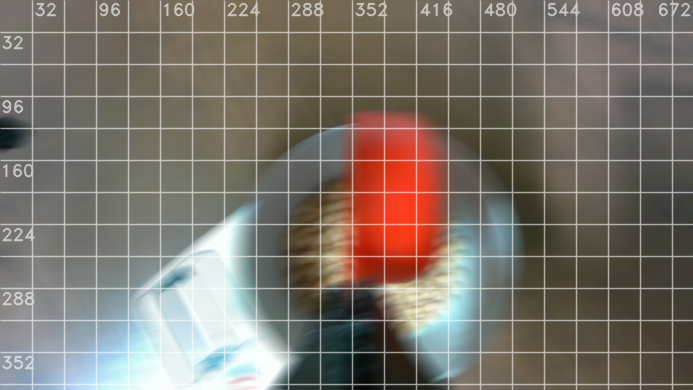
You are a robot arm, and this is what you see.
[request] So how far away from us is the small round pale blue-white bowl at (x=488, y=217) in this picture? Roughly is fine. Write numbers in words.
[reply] Sixteen centimetres
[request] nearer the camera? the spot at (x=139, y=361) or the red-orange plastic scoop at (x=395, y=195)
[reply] The red-orange plastic scoop at (x=395, y=195)
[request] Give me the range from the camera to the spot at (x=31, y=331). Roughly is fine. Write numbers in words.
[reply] Twenty-six centimetres
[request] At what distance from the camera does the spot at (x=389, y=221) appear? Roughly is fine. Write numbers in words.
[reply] Ten centimetres
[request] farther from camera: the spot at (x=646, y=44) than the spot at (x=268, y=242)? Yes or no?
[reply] Yes
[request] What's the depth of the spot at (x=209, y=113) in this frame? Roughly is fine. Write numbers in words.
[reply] Twenty-eight centimetres
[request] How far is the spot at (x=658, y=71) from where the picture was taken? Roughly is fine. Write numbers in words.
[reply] Twenty-four centimetres
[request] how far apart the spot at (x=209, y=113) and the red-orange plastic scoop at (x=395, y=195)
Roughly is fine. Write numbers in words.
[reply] Twenty-two centimetres
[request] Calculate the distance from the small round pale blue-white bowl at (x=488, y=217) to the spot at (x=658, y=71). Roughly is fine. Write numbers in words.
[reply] Twenty centimetres
